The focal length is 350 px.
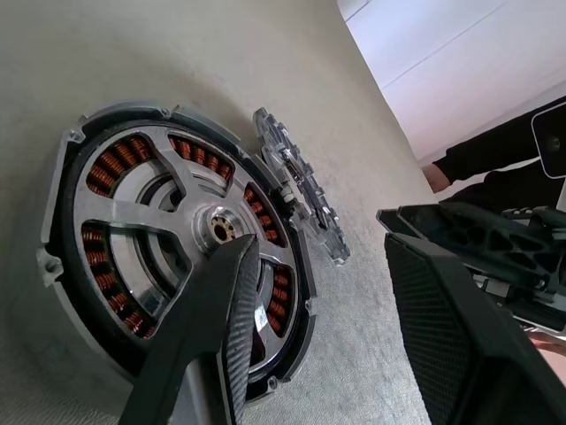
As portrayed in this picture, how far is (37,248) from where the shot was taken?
2.88 inches

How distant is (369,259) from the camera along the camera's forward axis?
26.5 cm

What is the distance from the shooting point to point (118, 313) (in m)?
0.08

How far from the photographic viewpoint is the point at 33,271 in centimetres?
7.9

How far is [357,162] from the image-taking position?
1.142ft

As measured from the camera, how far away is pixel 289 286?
5.50 inches

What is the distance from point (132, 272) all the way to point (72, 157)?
1.41 inches

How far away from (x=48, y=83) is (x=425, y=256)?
0.13 meters

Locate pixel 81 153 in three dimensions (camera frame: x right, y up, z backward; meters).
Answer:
(-0.054, 0.017, -0.092)

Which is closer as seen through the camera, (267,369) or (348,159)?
(267,369)

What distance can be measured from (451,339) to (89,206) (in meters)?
0.08

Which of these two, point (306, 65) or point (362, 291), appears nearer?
point (362, 291)

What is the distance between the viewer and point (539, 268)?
0.494 ft

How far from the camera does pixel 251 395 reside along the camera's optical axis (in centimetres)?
10.6

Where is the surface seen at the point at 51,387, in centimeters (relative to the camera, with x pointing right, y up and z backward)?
(-5.2, -3.9, -7.8)

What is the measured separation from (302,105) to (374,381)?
21.9cm

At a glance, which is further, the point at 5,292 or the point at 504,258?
the point at 504,258
